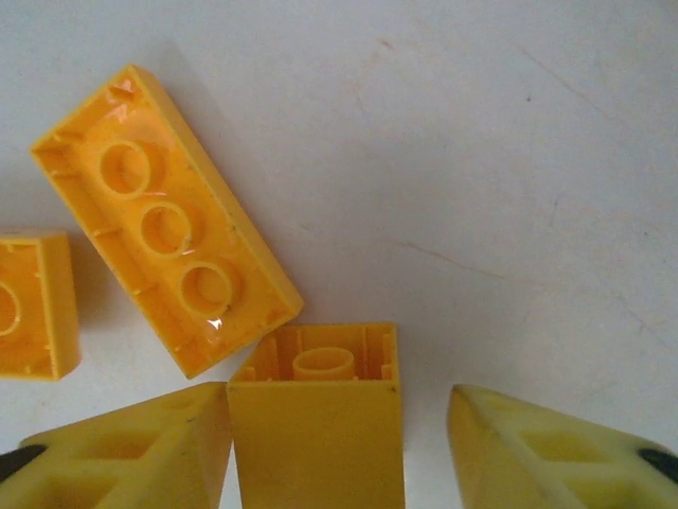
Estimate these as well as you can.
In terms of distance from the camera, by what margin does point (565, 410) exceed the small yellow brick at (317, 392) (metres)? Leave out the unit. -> 0.027
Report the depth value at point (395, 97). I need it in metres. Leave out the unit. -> 0.094
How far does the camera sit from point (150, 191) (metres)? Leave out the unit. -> 0.092
